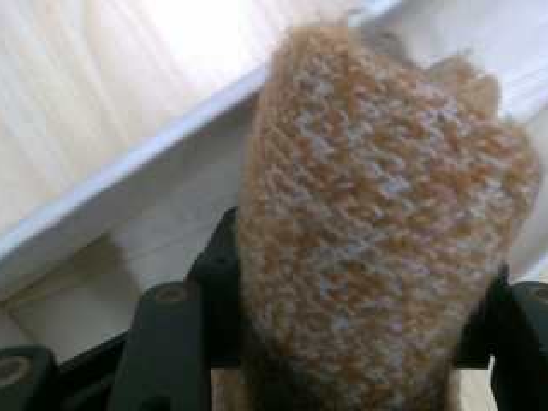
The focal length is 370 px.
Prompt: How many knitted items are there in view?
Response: There is one knitted item.

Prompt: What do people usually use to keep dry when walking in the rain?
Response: An umbrella or raincoat

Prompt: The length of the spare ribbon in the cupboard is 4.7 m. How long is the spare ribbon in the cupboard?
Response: 4.7 m

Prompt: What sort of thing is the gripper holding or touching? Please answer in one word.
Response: Fabric

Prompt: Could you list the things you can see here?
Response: Knitted fabric, black gripper, pale box or tray, wood-grain surface

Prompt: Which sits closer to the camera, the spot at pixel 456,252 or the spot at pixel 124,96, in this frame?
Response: the spot at pixel 456,252

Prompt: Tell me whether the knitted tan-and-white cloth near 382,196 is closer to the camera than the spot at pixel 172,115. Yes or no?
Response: yes

